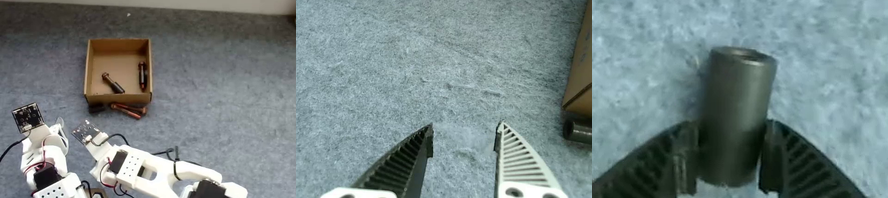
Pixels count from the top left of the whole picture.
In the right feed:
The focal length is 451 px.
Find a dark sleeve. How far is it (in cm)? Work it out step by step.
Pixel: (736, 104)
Endpoints: (698, 110), (764, 123)
Span in pixels = √((764 - 698)² + (123 - 110)²) = 67 px
Actual span ≈ 1.8 cm
Depth = focal length · actual span / span in pixels = 451 · 1.8 / 67 = 12.1 cm
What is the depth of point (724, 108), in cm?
11.3
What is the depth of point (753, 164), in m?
0.12
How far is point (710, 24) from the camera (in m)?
0.13
